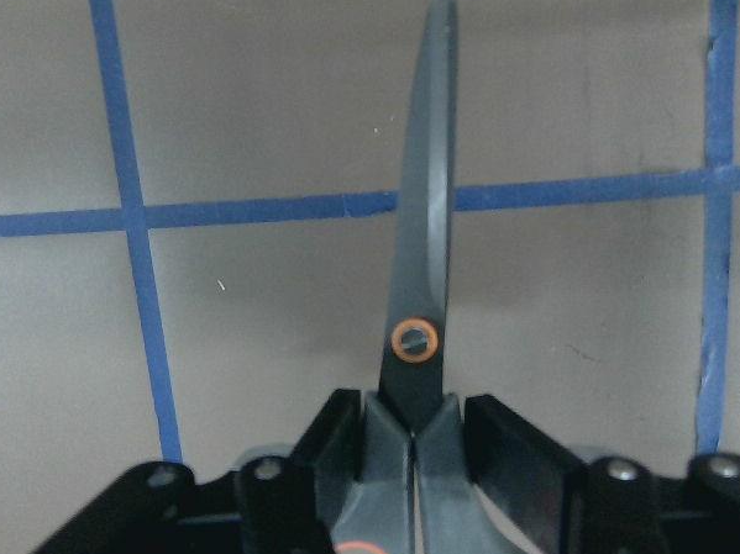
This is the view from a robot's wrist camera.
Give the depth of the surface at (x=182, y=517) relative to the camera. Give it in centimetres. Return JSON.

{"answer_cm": 9.9}

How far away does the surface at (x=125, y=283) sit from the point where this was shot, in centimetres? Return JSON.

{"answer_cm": 24.4}

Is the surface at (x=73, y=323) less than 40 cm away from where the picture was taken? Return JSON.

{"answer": true}

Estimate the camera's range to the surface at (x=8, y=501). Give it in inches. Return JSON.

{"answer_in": 10.5}

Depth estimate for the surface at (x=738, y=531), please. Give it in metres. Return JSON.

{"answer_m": 0.092}

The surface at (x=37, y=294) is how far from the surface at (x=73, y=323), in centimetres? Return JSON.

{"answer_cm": 2.0}

